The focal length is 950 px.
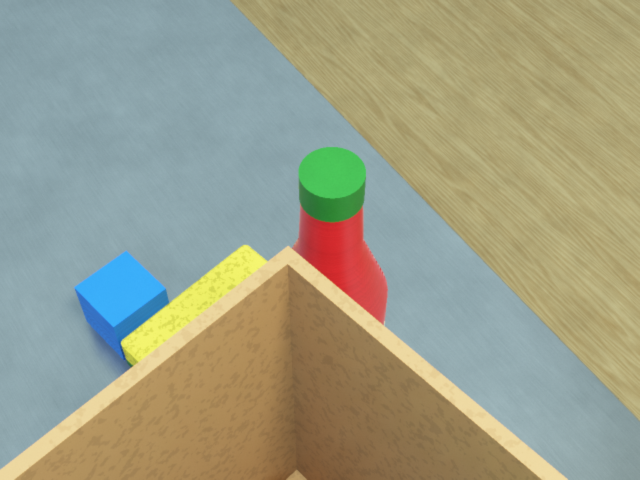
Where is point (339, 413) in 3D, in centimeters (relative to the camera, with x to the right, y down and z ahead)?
(1.0, 8.5, 46.6)

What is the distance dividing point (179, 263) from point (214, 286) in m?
0.055

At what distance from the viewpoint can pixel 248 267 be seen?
64.0cm

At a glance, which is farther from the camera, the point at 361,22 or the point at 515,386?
the point at 361,22

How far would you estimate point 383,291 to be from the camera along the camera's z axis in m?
0.488

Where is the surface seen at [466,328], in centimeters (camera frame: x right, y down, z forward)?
(9.9, 6.0, 64.3)

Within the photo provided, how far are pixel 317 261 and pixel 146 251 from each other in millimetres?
260

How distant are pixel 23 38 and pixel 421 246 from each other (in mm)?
393

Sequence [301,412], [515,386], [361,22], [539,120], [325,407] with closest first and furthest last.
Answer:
[325,407] < [301,412] < [515,386] < [539,120] < [361,22]

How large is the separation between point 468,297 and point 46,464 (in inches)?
14.40

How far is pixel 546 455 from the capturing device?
1.931 feet

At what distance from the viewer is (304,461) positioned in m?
0.558

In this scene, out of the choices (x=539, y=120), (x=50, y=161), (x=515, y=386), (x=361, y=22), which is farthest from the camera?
(x=361, y=22)

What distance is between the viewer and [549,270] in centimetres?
180.5

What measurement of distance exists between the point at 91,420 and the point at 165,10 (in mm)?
547

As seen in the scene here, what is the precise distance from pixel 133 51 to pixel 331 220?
44.0cm

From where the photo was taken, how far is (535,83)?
2105 millimetres

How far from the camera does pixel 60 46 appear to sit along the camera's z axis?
808mm

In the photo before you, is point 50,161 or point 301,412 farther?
point 50,161

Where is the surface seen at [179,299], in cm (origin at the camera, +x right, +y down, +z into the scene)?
(-9.2, 3.9, 62.4)

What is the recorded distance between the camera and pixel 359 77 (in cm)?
211.5

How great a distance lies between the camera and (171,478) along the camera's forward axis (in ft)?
1.478

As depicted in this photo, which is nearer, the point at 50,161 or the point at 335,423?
the point at 335,423
